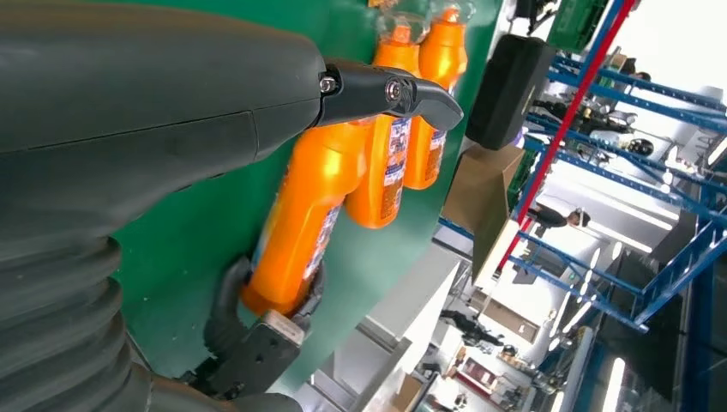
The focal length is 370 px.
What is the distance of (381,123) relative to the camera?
1.535ft

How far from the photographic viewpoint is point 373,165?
49.9 cm

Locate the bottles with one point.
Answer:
(300, 233)
